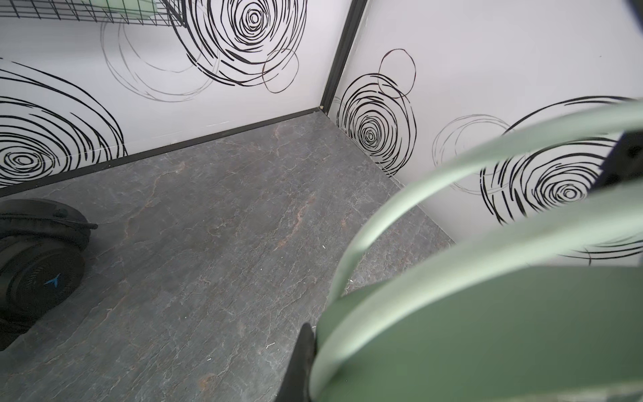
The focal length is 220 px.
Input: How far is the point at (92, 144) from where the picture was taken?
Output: 46.0 centimeters
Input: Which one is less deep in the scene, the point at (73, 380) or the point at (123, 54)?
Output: the point at (73, 380)
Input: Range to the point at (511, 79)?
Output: 47.4 centimeters
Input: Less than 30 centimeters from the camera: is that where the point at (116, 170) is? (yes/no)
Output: no
